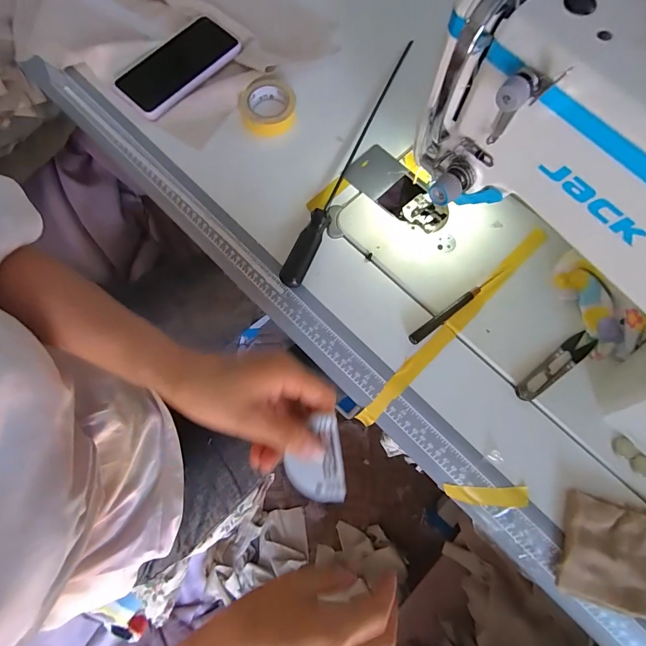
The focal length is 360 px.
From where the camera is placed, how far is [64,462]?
25.1cm

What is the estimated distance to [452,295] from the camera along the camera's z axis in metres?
0.391

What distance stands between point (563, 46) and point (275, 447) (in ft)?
0.975

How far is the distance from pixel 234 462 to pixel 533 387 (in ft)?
1.224

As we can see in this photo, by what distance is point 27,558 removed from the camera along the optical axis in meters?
0.207

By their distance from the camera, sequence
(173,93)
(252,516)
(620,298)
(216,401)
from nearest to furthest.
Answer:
(216,401) → (620,298) → (173,93) → (252,516)

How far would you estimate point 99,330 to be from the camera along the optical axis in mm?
278

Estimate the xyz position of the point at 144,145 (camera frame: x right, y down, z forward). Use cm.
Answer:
(-22.3, -22.1, 45.3)

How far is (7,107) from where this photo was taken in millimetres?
529

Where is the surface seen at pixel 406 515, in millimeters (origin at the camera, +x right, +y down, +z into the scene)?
(240, 557, 1030)

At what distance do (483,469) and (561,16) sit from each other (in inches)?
13.41

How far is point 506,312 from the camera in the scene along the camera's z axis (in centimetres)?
39.1

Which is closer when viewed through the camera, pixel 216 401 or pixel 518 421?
pixel 216 401

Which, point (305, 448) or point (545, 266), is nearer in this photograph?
point (305, 448)

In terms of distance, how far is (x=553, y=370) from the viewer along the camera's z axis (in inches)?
14.46

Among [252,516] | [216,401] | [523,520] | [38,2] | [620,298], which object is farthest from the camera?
[252,516]

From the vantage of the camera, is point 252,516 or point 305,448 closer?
point 305,448

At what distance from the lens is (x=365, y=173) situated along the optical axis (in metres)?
0.442

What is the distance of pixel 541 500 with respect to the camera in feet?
1.093

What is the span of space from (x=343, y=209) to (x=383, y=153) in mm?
94

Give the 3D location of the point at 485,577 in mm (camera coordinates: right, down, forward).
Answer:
(350, 548, 767)

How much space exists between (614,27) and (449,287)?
22.9cm

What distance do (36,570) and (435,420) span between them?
0.326m
